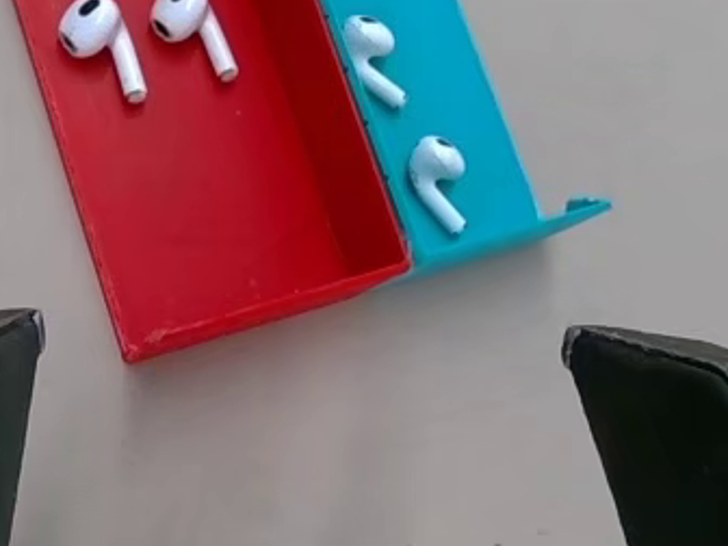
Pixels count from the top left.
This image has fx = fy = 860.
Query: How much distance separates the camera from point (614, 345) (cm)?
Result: 9.7 centimeters.
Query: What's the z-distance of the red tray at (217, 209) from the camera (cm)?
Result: 23.7 centimeters.
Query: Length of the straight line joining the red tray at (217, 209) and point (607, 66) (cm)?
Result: 16.5 centimeters.
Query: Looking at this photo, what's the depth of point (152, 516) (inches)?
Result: 8.2 inches.
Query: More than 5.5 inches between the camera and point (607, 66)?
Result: Yes.
